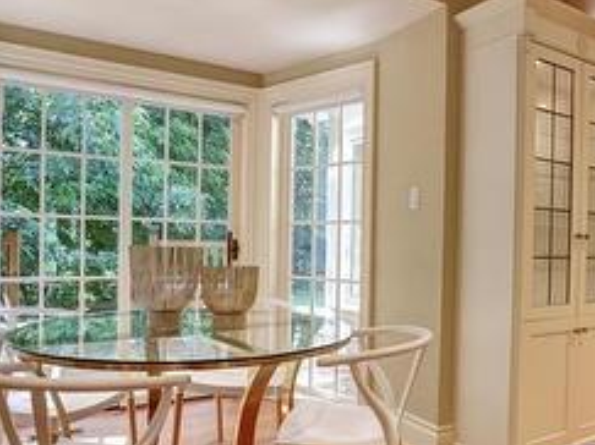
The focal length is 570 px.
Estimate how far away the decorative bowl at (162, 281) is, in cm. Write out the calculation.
Edges: (128, 264), (203, 264)
Real span ~ 27.2 cm
Span in pixels = 203 - 128 = 75 px
Distance from the camera = focal length * real span / span in pixels = 570 * 27.2 / 75 = 206.7 cm
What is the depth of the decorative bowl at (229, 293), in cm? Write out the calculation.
Edges: (199, 289), (258, 289)
Real span ~ 22.3 cm
Span in pixels = 258 - 199 = 59 px
Distance from the camera = focal length * real span / span in pixels = 570 * 22.3 / 59 = 215.4 cm
